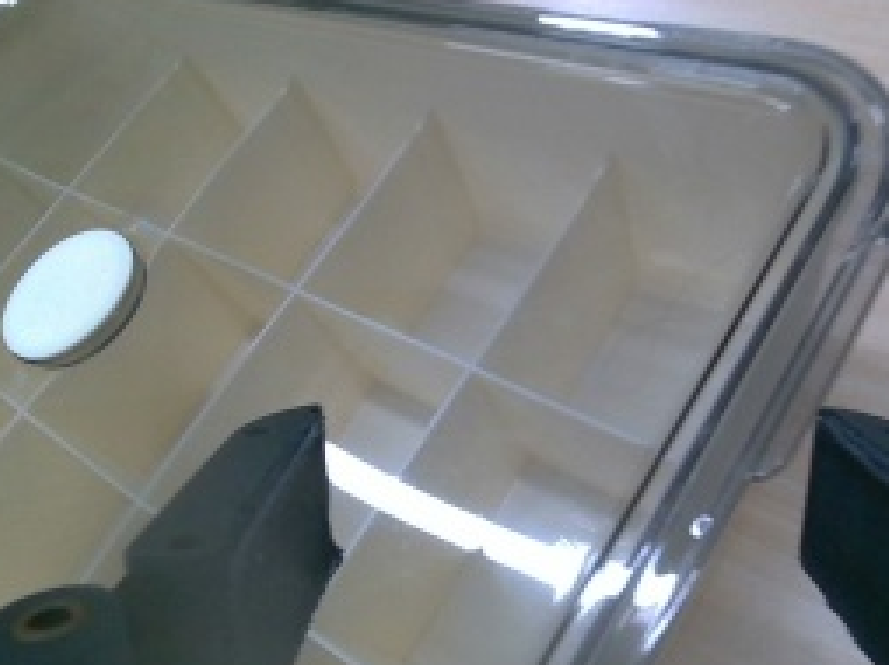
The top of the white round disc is 0.081 meters above the table.
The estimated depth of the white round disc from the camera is 0.165 meters.
